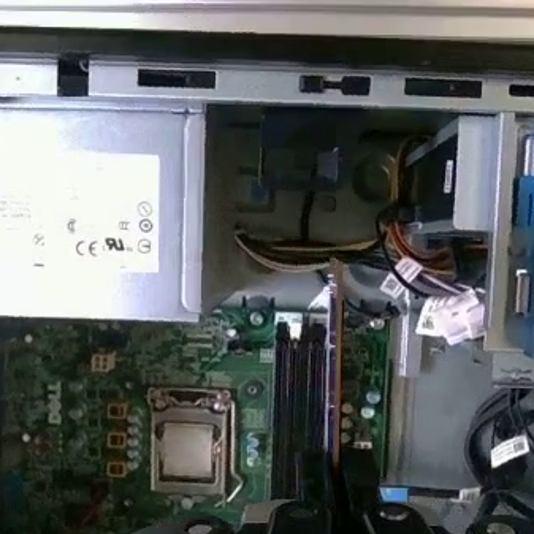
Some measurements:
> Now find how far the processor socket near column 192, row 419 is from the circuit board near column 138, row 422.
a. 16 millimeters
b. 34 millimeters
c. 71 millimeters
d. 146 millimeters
b. 34 millimeters
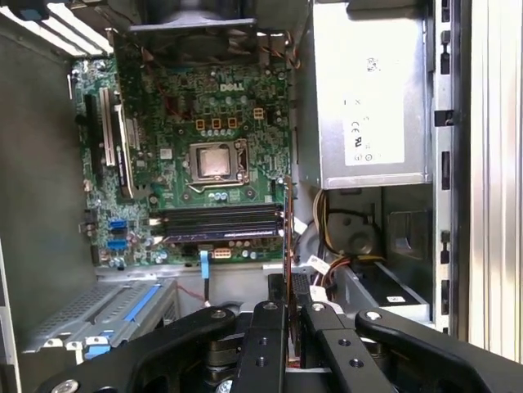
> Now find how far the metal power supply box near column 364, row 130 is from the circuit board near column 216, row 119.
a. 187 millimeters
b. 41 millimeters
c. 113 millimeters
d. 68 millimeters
a. 187 millimeters
